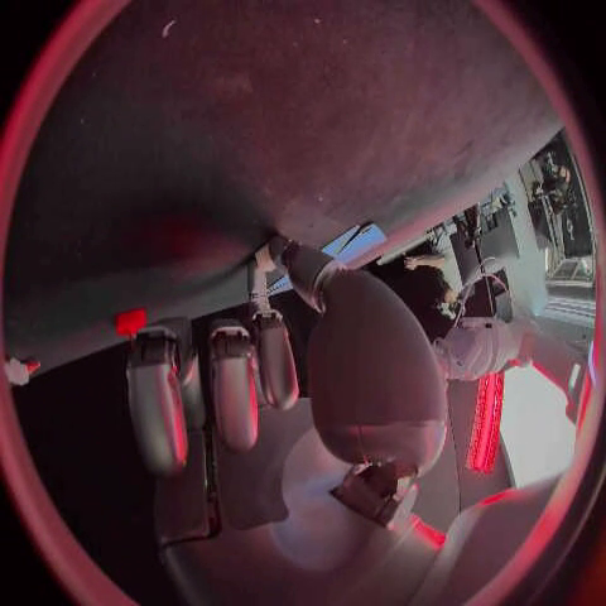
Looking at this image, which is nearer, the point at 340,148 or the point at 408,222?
the point at 340,148

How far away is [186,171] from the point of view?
0.04m

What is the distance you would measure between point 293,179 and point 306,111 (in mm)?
31

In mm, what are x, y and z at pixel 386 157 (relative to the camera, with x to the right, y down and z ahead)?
(50, -66, 76)

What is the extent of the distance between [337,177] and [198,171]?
0.07 meters

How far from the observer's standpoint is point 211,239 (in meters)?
0.08

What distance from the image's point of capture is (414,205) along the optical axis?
175mm

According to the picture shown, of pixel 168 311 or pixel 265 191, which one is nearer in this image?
pixel 265 191

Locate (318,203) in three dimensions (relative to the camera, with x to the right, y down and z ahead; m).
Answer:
(0.013, -0.051, 0.102)

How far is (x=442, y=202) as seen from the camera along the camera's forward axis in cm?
20.7

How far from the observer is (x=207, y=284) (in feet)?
0.45

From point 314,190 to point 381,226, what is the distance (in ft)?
0.56

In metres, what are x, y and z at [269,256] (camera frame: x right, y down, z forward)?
(-0.021, -0.026, 0.118)

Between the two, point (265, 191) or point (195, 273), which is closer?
point (265, 191)

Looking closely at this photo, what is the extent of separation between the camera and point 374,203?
0.13 metres

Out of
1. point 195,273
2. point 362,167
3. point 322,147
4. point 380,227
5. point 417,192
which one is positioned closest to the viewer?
point 322,147

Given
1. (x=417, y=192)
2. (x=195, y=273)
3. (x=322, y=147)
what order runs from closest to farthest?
(x=322, y=147)
(x=195, y=273)
(x=417, y=192)

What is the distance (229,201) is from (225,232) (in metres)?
0.02

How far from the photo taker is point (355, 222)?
0.16 meters

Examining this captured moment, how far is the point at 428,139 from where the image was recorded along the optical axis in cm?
6.6

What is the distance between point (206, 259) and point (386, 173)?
5.02 inches

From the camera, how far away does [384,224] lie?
206 mm
